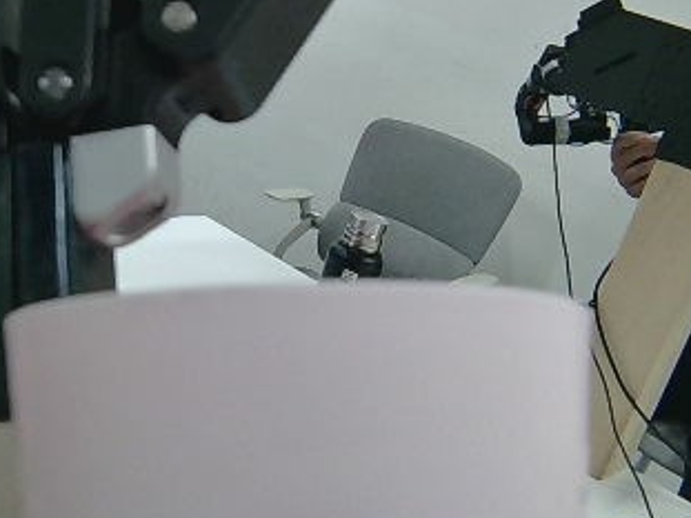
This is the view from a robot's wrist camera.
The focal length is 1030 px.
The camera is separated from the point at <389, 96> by 3.00 m.
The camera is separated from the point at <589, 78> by 1.33 m.
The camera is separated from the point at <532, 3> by 2.75 m.
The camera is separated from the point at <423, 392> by 0.11 m.
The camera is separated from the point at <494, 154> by 2.84 m.
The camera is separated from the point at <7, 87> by 0.17 m.
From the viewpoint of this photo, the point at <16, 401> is 0.12 m away.
